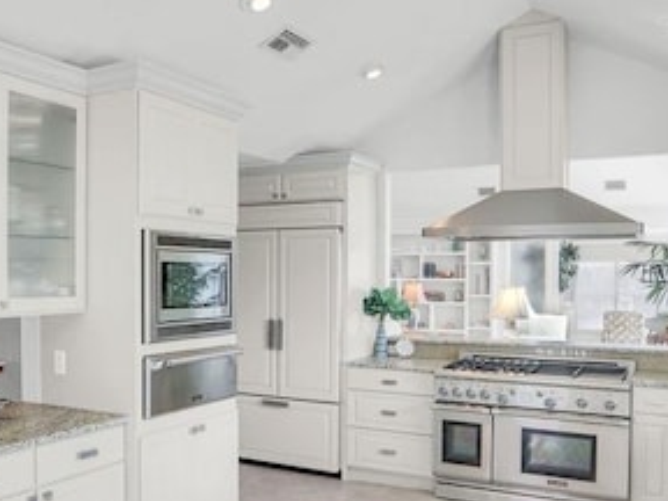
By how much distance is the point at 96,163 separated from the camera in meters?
3.39

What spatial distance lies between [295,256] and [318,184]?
1.81 feet

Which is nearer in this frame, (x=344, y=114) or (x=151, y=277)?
(x=151, y=277)

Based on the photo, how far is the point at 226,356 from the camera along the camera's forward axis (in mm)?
3897

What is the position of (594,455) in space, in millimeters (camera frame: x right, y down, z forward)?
(1511, 1218, 4737)

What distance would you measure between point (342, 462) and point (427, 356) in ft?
3.49

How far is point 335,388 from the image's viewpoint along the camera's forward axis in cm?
545

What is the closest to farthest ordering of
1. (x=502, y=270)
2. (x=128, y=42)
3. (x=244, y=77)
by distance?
(x=128, y=42) → (x=244, y=77) → (x=502, y=270)

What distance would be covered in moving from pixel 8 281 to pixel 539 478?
11.2 feet

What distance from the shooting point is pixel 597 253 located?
31.9ft

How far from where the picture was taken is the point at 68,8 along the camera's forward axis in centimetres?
294

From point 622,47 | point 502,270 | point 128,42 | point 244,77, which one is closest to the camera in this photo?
point 128,42

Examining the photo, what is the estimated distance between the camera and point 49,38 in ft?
10.1

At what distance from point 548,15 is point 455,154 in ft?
3.68

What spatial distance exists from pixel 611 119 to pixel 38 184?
387 cm

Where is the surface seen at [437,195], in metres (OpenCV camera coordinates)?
(1.12, -0.62, 8.78)

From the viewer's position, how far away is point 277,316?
219 inches

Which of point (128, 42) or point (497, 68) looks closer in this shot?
point (128, 42)

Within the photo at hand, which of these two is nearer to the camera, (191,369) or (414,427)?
(191,369)

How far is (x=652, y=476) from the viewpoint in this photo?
4.70 m

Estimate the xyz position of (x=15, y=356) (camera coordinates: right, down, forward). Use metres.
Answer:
(-2.25, 0.74, 5.02)

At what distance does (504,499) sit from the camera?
16.1ft

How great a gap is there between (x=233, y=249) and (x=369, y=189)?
2.11 meters
